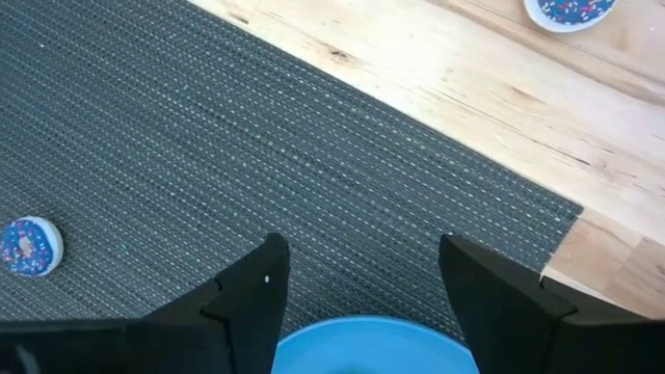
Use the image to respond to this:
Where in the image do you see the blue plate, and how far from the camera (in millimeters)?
(375,348), 228 millimeters

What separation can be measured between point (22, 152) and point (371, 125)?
11.64 inches

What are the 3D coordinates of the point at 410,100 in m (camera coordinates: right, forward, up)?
(0.050, 0.221, 0.058)

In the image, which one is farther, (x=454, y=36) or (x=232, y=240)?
(x=232, y=240)

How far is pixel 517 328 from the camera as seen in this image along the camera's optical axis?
69 millimetres

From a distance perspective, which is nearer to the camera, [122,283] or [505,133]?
[505,133]

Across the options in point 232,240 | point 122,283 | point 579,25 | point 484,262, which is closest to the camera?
point 484,262

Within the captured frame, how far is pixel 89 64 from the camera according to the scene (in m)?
0.264

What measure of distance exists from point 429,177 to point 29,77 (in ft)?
1.083

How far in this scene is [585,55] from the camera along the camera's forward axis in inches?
7.87

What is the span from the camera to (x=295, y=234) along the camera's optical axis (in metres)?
0.242

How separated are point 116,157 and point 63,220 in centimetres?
7.7

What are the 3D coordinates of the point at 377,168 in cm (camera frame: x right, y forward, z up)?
(2.9, 22.8, 1.4)

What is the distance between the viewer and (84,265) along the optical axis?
0.279 meters

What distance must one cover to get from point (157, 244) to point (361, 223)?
162mm

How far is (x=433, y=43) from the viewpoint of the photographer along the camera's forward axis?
0.215 meters

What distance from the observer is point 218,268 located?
0.838 ft

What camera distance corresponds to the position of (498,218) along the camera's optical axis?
216 mm
